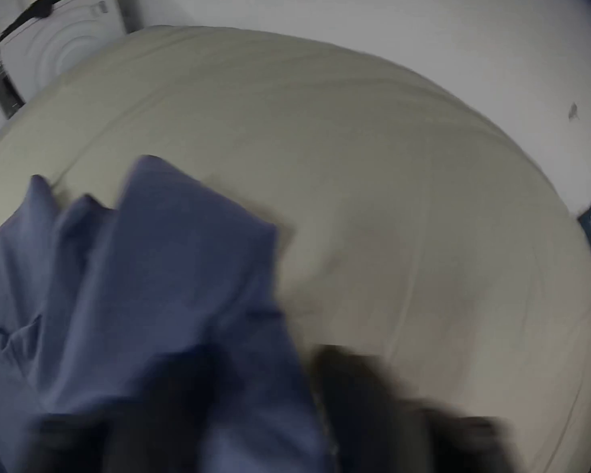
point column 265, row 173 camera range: 0.173 m
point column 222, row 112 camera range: 0.210 m
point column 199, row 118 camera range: 0.203 m
